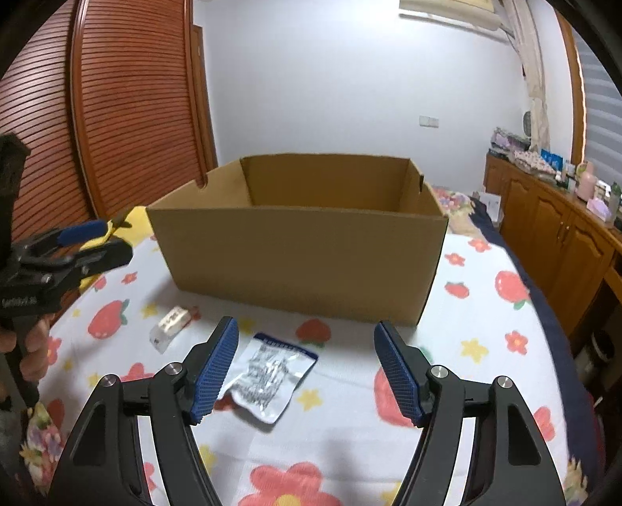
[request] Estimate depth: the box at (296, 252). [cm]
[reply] 20.7 cm.
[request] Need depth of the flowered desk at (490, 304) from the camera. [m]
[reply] 0.237 m.
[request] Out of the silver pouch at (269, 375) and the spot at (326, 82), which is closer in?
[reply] The silver pouch at (269, 375).
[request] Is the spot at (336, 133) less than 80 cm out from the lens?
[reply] No.
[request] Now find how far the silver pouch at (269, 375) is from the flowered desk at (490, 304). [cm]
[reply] 26.6 cm.
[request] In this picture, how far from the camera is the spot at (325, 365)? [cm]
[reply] 20.1 cm.
